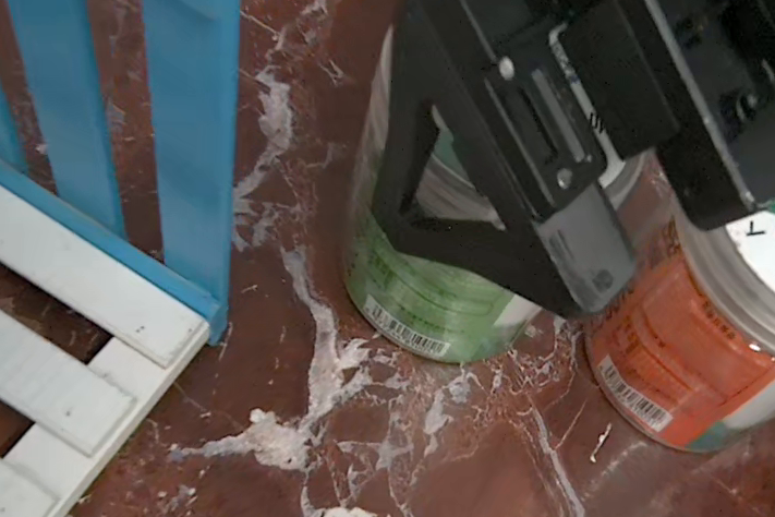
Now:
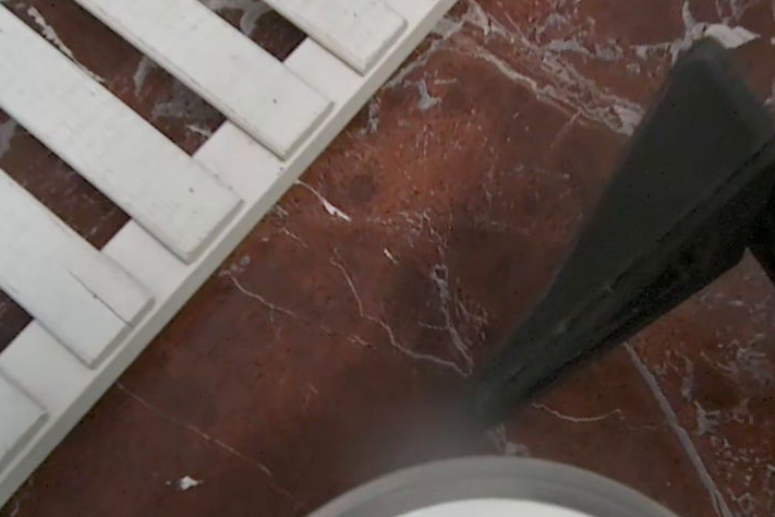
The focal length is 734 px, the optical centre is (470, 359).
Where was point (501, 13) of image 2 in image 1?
out of view
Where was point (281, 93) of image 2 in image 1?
out of view
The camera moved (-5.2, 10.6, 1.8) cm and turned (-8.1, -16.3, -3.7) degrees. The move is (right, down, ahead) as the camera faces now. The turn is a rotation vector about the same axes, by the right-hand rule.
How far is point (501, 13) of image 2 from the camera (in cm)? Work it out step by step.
In image 1: out of view, so can't triangulate
Depth ≈ 21.9 cm
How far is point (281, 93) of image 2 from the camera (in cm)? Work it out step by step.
In image 1: out of view, so can't triangulate
Depth ≈ 18.4 cm
